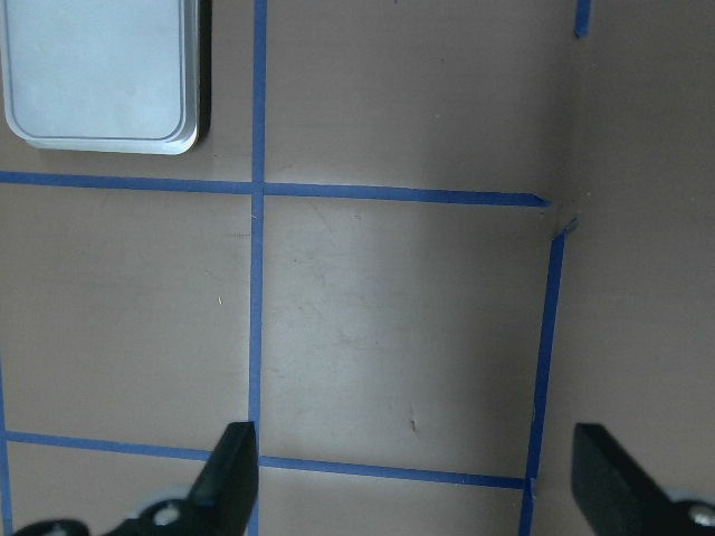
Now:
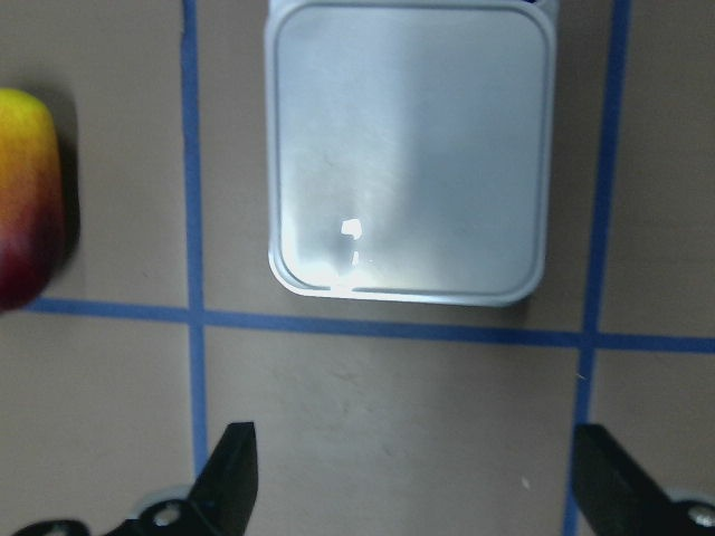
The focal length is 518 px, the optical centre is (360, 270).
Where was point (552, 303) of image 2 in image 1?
[228, 159]
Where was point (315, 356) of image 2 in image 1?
[65, 203]
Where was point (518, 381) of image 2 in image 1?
[209, 220]
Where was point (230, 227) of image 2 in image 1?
out of view
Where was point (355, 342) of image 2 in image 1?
[92, 192]
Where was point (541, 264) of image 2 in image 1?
[190, 118]
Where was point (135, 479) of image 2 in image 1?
out of view
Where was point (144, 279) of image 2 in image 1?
out of view
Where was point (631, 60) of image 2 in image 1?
out of view
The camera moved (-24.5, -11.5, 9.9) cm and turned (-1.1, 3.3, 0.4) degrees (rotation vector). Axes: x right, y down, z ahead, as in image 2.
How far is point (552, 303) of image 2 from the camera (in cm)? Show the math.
Match in image 1: (228, 159)
Lens distortion: small
Without the rotation = (228, 159) rotated by (1.1, -3.3, -0.4) degrees = (194, 148)
Parallax in x = 194 - 552 = -358 px
Pixels from centre = 194 - 360 = -166 px
Depth = (focal length * move right - pixels from centre * move ahead) / parallax = (518 * (-24.5) - (-166) * 9.9) / (-358) = (-12691 - (-1643.4)) / (-358) = -11047.6 / (-358) = 30.9 cm
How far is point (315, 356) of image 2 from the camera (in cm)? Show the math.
Match in image 1: (65, 203)
Lens distortion: small
Without the rotation = (65, 203) rotated by (1.1, -3.3, -0.4) degrees = (23, 193)
Parallax in x = 23 - 315 = -292 px
Pixels from centre = 23 - 360 = -337 px
Depth = (focal length * move right - pixels from centre * move ahead) / parallax = (518 * (-24.5) - (-337) * 9.9) / (-292) = (-12691 - (-3336.3)) / (-292) = -9354.7 / (-292) = 32.0 cm
